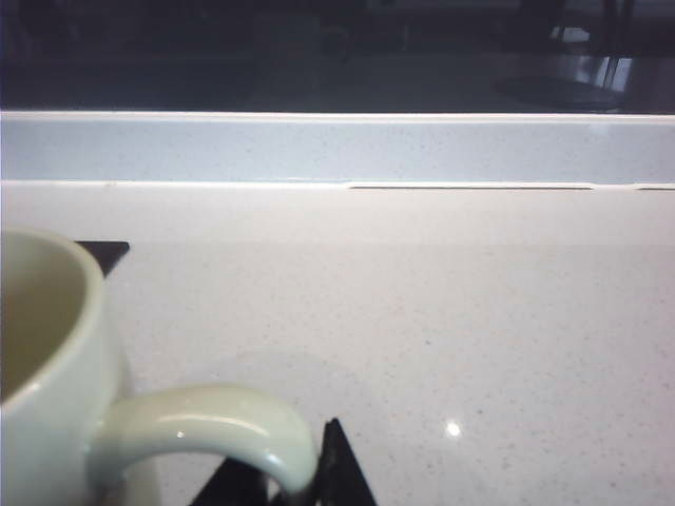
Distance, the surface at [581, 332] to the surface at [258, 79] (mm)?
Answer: 285 millimetres
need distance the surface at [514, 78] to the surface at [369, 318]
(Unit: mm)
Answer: 248 millimetres
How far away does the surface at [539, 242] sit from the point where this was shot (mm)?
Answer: 310 millimetres
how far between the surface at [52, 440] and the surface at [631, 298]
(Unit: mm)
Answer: 268 millimetres
